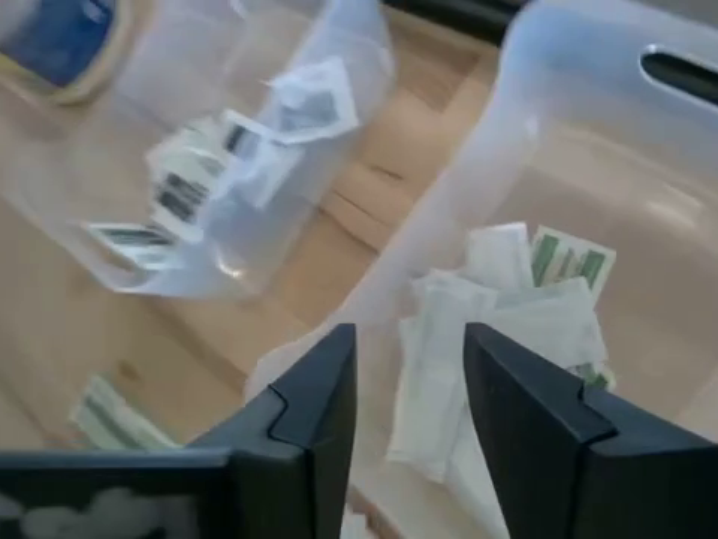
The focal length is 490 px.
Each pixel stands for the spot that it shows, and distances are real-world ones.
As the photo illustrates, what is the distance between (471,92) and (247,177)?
13.0 centimetres

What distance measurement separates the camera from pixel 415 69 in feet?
0.907

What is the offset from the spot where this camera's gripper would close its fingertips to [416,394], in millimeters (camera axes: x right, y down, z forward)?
(13, 41, 120)

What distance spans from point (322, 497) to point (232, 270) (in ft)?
0.717

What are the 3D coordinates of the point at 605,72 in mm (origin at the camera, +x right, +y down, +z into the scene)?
(95, -76, 182)

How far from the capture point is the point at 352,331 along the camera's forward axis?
10.1cm

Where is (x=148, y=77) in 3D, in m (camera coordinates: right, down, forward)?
(-0.155, -0.142, 0.361)

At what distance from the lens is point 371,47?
0.947 feet

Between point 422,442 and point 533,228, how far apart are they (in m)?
0.113

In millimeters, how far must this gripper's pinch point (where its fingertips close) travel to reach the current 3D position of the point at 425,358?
123

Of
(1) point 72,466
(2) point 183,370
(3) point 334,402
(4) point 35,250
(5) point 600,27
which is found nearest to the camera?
(1) point 72,466

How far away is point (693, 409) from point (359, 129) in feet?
0.690

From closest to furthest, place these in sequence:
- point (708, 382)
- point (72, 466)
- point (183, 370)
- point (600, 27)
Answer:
point (72, 466)
point (600, 27)
point (708, 382)
point (183, 370)

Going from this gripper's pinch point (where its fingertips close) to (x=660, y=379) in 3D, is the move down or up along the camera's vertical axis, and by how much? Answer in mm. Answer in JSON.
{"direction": "down", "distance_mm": 28}

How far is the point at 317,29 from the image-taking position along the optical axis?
1.008 ft

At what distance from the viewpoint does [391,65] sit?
0.921 ft

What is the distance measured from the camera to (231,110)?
12.62 inches

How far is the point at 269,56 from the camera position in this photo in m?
0.319

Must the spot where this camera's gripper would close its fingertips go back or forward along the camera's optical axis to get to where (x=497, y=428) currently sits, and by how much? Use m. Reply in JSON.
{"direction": "back", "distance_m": 0.023}

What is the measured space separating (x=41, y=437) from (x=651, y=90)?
1.271 feet

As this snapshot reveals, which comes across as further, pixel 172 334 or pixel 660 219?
pixel 172 334

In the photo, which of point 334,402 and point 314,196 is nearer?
point 334,402

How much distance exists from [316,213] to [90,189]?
0.189 meters

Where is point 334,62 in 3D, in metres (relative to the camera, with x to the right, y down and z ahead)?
(-0.015, -0.126, 0.294)

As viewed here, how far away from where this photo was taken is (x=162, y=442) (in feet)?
0.923

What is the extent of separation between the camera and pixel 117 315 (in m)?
0.318

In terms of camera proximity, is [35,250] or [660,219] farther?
[35,250]
